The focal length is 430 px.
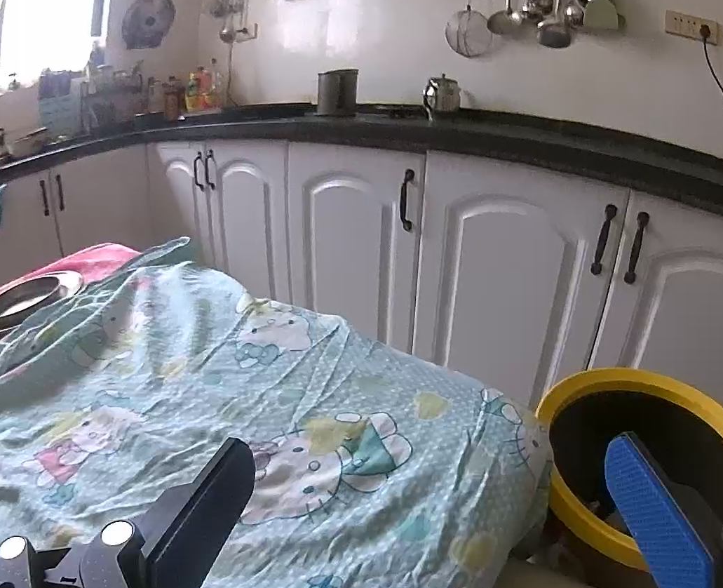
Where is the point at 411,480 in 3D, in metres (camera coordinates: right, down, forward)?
(0.031, 0.123, 0.266)

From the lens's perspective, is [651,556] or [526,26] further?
[526,26]

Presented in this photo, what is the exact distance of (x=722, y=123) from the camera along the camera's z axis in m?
0.81

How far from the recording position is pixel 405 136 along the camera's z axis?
83.0 cm

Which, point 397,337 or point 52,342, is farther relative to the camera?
point 397,337

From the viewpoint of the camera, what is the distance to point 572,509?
0.926 ft

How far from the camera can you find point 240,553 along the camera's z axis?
0.21 meters

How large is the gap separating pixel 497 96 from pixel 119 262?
1.15 meters

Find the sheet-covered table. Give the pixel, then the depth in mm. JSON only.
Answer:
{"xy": [229, 414], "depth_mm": 328}

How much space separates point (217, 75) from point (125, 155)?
0.63 metres

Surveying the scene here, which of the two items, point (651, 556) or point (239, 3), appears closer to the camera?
point (651, 556)

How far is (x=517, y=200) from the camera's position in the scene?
2.435 feet

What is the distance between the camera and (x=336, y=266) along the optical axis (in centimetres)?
108.5

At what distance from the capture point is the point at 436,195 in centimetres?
84.5

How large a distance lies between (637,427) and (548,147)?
0.48 meters

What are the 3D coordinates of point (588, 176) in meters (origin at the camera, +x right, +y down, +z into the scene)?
(0.377, -0.208, 0.645)

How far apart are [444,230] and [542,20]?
809mm

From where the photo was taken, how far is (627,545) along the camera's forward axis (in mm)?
240
